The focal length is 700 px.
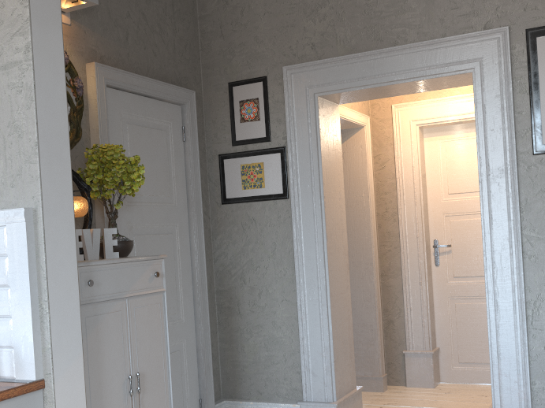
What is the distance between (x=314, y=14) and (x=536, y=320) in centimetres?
222

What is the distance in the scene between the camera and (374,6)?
417 centimetres

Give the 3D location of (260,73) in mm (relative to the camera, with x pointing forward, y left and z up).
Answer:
(4494, 75, 828)

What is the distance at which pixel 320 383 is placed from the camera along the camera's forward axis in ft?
14.0

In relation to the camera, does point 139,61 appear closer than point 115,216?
No

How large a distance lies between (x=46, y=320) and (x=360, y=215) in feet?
11.6

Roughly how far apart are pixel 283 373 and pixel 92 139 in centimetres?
188

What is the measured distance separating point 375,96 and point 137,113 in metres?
1.50

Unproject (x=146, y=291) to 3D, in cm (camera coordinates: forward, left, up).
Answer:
(327, 59, -41)

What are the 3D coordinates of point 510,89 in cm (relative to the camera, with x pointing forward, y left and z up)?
(379, -128, 62)

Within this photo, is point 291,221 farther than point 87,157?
Yes

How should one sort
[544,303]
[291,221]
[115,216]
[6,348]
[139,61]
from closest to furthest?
[6,348]
[115,216]
[544,303]
[139,61]
[291,221]

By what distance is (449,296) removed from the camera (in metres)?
5.89

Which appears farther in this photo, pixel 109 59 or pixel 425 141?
pixel 425 141

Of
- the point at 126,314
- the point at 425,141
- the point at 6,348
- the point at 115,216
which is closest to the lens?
the point at 6,348

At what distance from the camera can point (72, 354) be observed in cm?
276

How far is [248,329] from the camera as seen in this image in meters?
4.51

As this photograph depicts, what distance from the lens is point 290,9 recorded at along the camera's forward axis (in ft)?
14.5

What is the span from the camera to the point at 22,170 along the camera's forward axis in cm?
272

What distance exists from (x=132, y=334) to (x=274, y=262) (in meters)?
1.44

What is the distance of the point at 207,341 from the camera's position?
440 cm

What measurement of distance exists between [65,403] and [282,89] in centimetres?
245

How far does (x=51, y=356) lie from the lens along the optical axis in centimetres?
266
